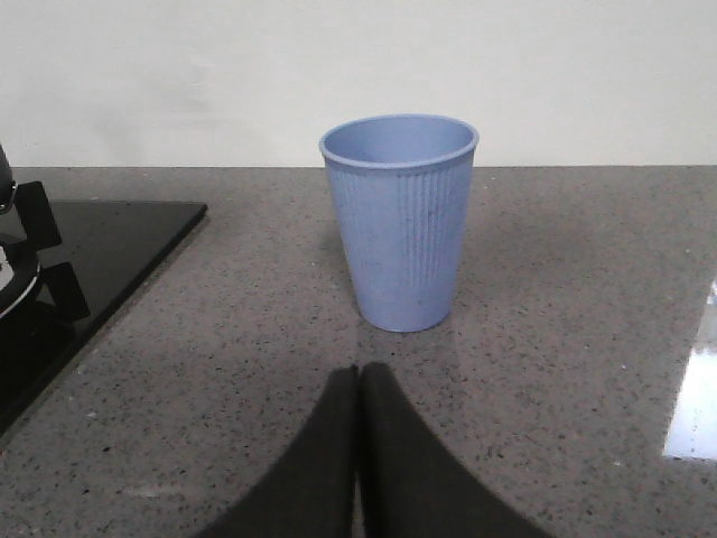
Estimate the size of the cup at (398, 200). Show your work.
Physical size: about 12.4 cm
Opposite edges: (398, 114), (398, 331)
Apparent size = 331 - 114 = 217 px
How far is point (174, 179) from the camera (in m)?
0.55
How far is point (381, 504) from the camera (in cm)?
7.3
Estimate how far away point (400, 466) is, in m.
0.08
